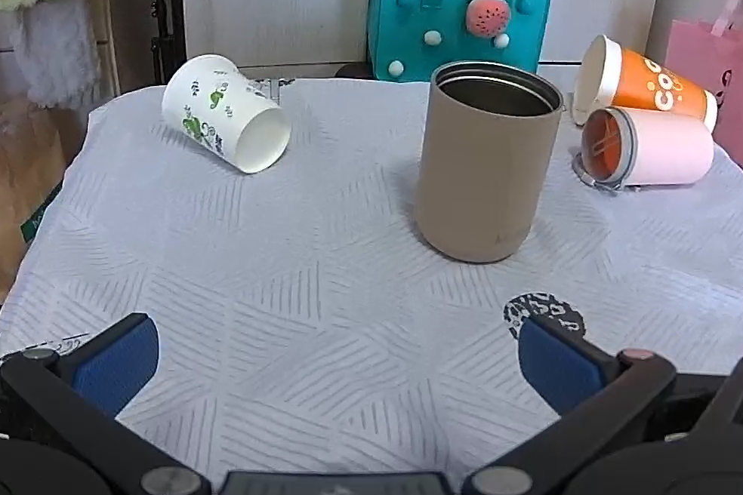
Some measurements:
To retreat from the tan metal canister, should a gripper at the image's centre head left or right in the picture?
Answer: left
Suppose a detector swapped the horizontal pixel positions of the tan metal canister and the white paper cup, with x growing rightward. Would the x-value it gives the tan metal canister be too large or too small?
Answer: too small
